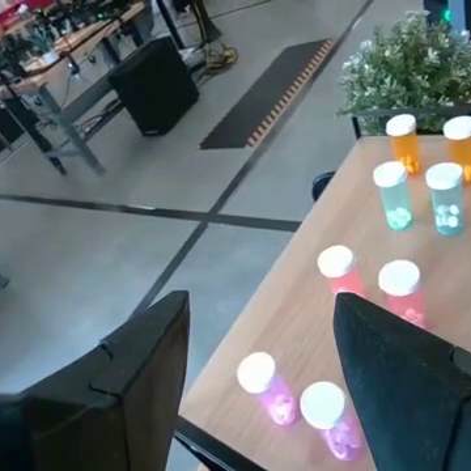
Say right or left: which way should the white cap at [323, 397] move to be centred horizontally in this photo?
left
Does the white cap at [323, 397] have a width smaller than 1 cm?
nope
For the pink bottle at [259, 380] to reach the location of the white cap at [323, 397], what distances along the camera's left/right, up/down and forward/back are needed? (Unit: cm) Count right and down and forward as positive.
[3.6, 0.2, -2.4]
